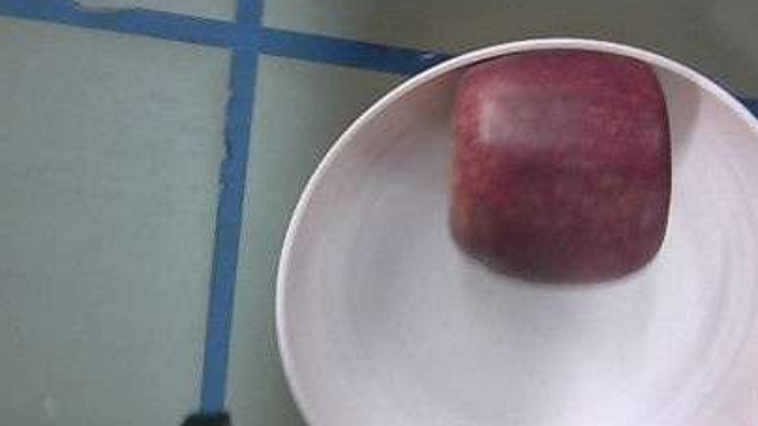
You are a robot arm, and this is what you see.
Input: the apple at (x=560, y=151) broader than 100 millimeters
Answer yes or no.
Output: no
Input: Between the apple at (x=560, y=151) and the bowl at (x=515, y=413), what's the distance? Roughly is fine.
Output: 150 millimeters
